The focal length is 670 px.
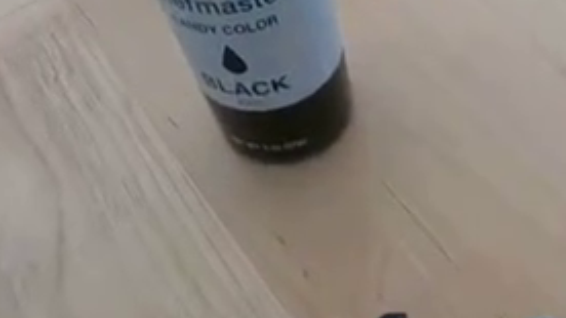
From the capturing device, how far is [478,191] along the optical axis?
153 millimetres

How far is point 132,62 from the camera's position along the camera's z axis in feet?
0.657

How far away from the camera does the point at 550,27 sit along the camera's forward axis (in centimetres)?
17.5

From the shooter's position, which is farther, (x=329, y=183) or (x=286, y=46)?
(x=329, y=183)

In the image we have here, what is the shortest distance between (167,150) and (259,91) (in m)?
0.045

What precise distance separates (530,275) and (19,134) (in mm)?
136

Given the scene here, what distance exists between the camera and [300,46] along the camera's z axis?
137 mm

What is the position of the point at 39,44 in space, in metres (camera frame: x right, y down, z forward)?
(-0.066, -0.031, 0.211)

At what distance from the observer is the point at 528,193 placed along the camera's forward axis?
0.490 feet

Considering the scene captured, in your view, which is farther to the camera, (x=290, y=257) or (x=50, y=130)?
(x=50, y=130)

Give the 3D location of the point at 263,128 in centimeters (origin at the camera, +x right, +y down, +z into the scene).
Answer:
(-0.4, -0.7, 15.5)

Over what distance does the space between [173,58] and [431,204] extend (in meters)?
0.086

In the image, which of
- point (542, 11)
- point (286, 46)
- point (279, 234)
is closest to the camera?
point (286, 46)

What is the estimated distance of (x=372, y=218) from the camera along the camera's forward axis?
0.156m

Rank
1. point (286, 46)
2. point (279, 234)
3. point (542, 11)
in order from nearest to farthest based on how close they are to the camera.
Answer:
point (286, 46) < point (279, 234) < point (542, 11)

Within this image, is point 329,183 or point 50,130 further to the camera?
point 50,130

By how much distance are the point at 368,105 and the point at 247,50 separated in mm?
49

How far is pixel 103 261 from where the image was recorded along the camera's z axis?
0.543 ft

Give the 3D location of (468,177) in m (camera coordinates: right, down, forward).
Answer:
(0.044, 0.004, 0.156)

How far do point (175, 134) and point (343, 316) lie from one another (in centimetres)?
6.9

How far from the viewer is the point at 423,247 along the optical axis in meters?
0.148

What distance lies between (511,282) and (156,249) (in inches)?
3.25

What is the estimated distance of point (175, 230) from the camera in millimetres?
166
